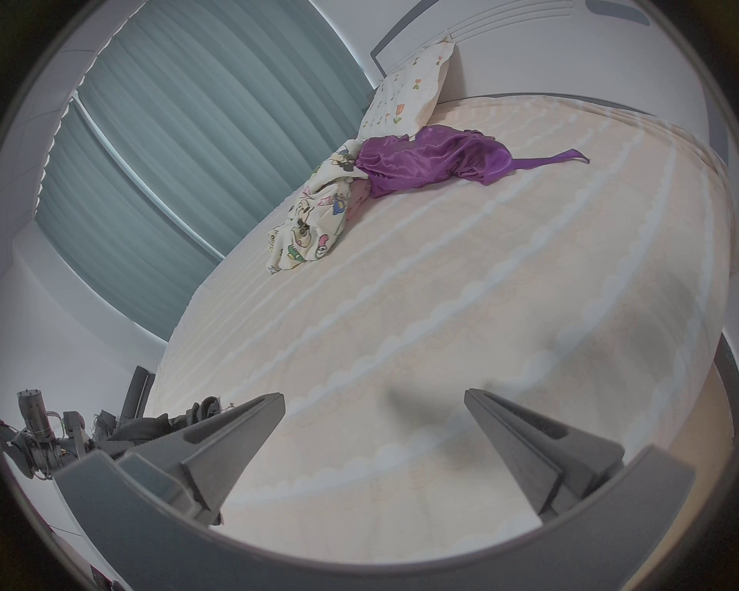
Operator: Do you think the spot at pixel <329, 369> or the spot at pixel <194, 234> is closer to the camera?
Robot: the spot at pixel <329, 369>
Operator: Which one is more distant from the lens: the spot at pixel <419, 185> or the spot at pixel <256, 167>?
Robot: the spot at pixel <256, 167>
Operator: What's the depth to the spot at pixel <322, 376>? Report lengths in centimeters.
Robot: around 19 centimeters
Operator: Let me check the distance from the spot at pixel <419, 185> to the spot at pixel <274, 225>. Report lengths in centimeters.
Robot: around 70 centimeters
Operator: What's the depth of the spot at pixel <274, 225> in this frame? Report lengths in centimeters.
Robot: around 78 centimeters
